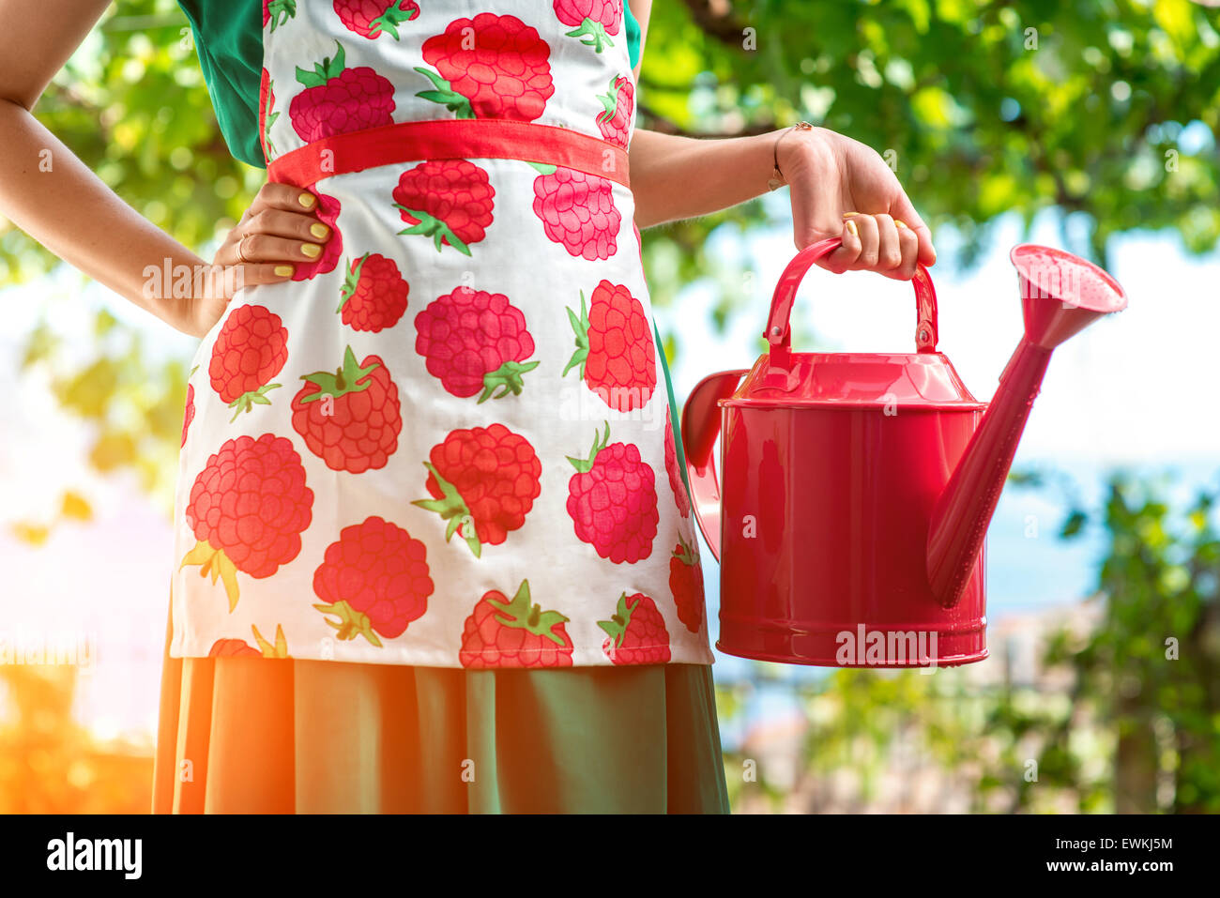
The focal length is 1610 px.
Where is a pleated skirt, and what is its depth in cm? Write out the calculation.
Pixel: (435, 739)
Edge pixels: (158, 735), (719, 744)
Span in pixels = √((719 − 158)² + (744 − 735)²) = 561 px
Real span ≈ 42.4 cm
Distance from the camera = focal length × real span / span in pixels = 1610 × 42.4 / 561 = 121.7 cm
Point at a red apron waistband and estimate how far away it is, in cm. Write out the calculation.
Pixel: (450, 147)
Edge pixels: (267, 167), (621, 147)
Span in pixels = √((621 − 267)² + (167 − 147)²) = 355 px
Real span ≈ 27.2 cm
Distance from the camera = focal length × real span / span in pixels = 1610 × 27.2 / 355 = 123.4 cm
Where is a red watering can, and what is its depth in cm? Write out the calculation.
Pixel: (869, 479)
Edge pixels: (730, 651), (1052, 249)
Span in pixels = √((1052 − 730)² + (651 − 249)²) = 515 px
Real span ≈ 39.7 cm
Distance from the camera = focal length × real span / span in pixels = 1610 × 39.7 / 515 = 124.1 cm
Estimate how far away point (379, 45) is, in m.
1.221
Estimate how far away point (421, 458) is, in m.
1.195
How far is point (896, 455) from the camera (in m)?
1.237
